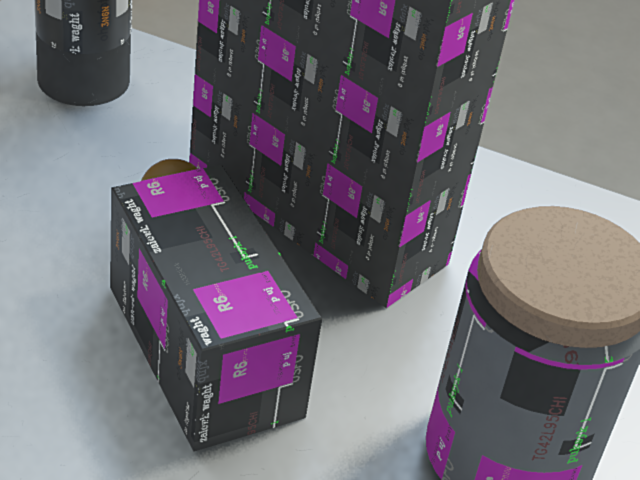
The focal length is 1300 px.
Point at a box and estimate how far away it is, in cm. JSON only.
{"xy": [212, 305], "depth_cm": 60.8}
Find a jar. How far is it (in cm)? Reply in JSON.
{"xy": [539, 350], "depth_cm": 54.9}
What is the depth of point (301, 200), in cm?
73.4
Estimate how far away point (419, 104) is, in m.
0.64
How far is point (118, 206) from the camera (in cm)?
65.9
